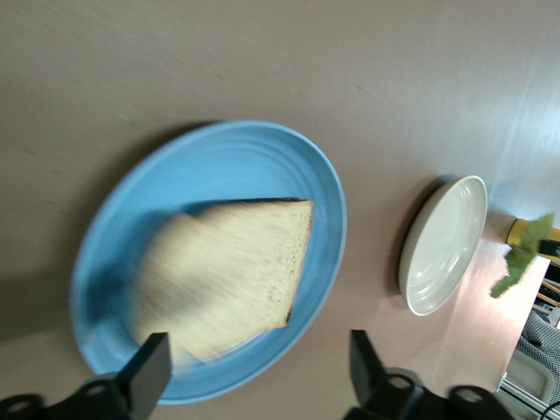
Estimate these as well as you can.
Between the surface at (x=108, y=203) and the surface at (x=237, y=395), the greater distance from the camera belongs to the surface at (x=237, y=395).
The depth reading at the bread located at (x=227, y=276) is 8.5 inches.
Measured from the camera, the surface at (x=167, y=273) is 7.6 inches away.
